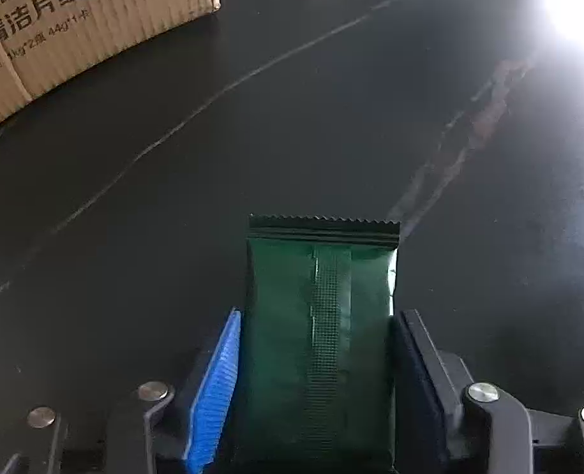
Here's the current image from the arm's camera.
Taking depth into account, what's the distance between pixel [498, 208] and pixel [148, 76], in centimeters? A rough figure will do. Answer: Around 19cm.
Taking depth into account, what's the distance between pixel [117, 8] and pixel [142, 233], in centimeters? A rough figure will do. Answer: Around 13cm.
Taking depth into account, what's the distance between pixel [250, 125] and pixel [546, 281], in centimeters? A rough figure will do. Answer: Around 14cm.
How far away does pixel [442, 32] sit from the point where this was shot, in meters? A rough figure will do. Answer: Depth: 0.20m.
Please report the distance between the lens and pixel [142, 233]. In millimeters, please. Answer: It's roughly 146mm from the lens.
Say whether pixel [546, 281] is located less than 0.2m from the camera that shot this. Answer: yes
